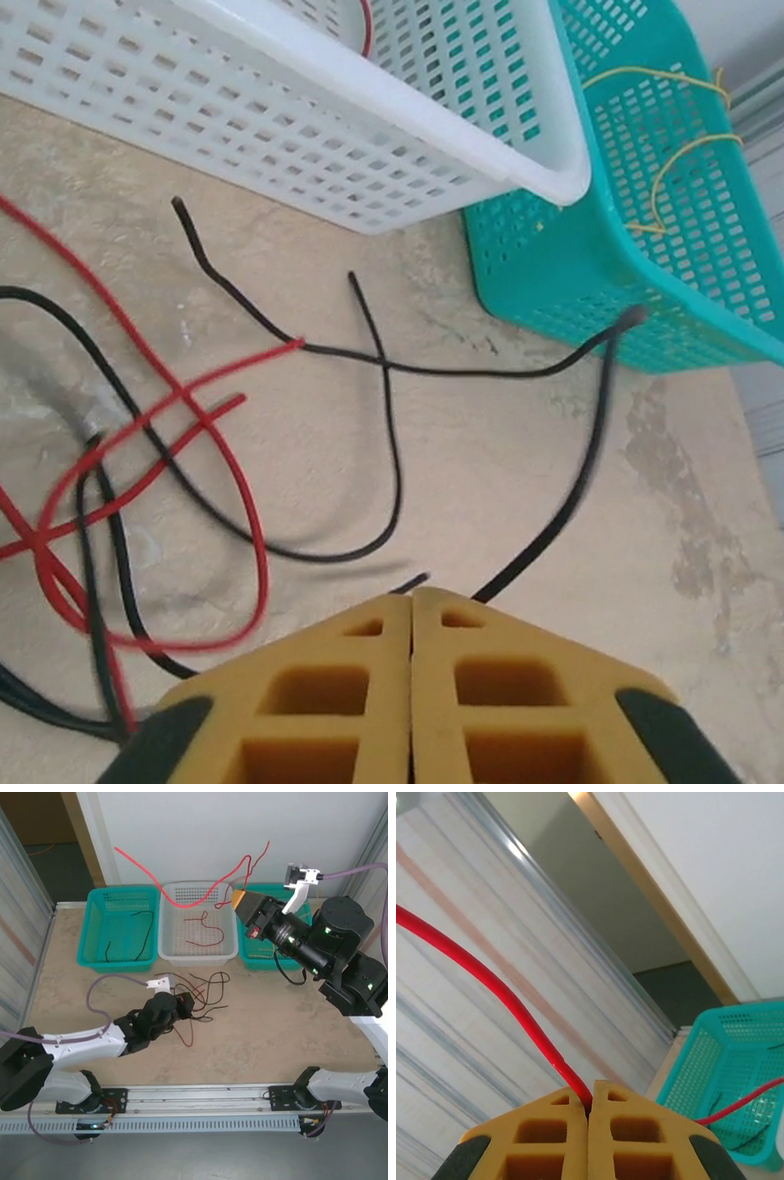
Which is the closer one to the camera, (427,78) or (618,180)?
(427,78)

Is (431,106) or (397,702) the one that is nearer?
(397,702)

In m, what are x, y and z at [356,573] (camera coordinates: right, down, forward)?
(-0.014, 0.071, 0.249)

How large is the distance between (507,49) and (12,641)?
31.0cm

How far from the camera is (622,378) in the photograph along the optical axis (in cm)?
45.6

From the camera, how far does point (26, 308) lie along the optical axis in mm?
203

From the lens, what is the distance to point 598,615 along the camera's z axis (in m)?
0.339

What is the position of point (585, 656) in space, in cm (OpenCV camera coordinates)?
(2.2, 3.0, 7.0)

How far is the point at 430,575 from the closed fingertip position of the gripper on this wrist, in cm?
18.5

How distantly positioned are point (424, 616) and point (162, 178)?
0.748ft

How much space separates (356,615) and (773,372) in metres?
0.690

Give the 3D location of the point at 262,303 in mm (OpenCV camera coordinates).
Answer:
(-54, -37, 266)

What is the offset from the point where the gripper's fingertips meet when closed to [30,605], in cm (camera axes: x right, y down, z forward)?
(-10.2, 2.5, 8.2)

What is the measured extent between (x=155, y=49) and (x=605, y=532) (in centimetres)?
32.5

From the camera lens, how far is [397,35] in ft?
1.157

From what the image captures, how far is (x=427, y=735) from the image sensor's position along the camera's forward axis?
0.058 meters

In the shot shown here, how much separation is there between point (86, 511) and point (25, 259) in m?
0.086

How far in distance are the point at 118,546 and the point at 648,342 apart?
0.319 meters

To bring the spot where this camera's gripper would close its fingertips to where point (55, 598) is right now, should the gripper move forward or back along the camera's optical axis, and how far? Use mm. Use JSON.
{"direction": "forward", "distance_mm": 83}

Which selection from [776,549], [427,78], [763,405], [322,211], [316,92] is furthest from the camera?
[763,405]

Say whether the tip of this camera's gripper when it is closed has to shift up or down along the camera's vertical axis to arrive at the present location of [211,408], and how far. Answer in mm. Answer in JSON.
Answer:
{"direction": "up", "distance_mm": 27}

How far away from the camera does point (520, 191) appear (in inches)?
13.01

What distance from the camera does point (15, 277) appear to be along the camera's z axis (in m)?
0.203

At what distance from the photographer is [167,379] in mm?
224

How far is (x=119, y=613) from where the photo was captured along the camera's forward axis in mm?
189

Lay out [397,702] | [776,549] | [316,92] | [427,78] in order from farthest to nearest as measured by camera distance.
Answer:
[776,549] → [427,78] → [316,92] → [397,702]

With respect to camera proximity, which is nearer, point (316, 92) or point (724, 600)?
point (316, 92)
